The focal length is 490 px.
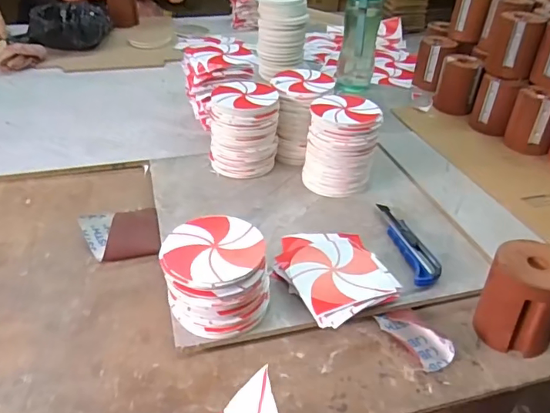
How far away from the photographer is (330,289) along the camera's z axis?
53.4 cm

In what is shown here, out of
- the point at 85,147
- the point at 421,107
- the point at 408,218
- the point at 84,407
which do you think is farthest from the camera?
the point at 421,107

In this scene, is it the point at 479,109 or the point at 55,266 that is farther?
the point at 479,109

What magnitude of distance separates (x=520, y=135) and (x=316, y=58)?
52.3cm

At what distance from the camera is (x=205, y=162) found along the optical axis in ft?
2.631

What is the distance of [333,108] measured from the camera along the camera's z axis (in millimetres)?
697

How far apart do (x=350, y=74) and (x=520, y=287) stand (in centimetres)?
66.4

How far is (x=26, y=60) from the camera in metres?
1.071

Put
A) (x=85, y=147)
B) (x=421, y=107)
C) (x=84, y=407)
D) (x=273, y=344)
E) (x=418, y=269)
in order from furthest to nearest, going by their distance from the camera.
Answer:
(x=421, y=107) → (x=85, y=147) → (x=418, y=269) → (x=273, y=344) → (x=84, y=407)

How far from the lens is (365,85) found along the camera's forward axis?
1.049 meters

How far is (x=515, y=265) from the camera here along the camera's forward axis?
0.485 m

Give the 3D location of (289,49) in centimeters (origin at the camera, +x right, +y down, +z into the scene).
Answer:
(3.1, -33.8, 105.0)

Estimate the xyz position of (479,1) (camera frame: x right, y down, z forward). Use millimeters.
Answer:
(419, -419, 999)

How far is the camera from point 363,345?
0.526 metres

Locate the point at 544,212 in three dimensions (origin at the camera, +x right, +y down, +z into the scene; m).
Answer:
(0.387, 0.008, 0.700)

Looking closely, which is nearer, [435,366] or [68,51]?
[435,366]

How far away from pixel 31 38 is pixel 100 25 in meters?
0.163

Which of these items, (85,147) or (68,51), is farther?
(68,51)

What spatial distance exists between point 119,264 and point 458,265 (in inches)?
16.82

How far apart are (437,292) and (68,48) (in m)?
0.974

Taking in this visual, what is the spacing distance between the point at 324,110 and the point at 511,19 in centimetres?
41.8

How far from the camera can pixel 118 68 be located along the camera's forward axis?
1110mm

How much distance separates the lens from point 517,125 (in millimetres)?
861
